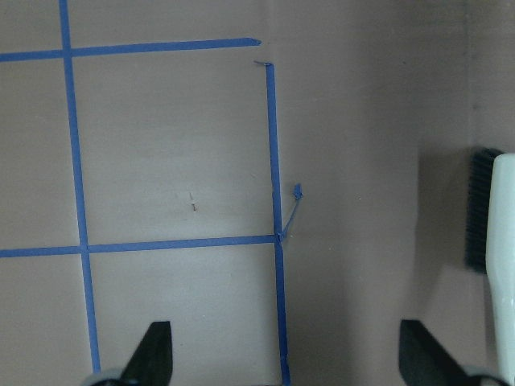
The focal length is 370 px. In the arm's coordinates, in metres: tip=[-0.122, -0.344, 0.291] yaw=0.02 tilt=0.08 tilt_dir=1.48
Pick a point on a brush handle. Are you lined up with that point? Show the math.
Brush handle: at (501, 211)
Spot straight below the gripper: (269, 232)
Gap right in the picture ≈ 0.249 m
Gap up in the picture ≈ 0.027 m
Picture right, in the arm's axes = (cos(yaw), sin(yaw)) = (cos(0.02), sin(0.02)) = (1.000, 0.020)
Picture up, in the arm's axes = (-sin(yaw), cos(yaw)) = (-0.020, 1.000)
Move = gap right × picture right + gap up × picture up = 0.249 × (1.000, 0.020) + 0.027 × (-0.020, 1.000) = (0.248, 0.032) m
Goal = tip + move = (-0.122, -0.344) + (0.248, 0.032) = (0.126, -0.312) m
Distance to move = √(0.248² + 0.032²) = 0.250 m
Lined up (within 0.02 m)? 0.250 ≥ 0.02, so no
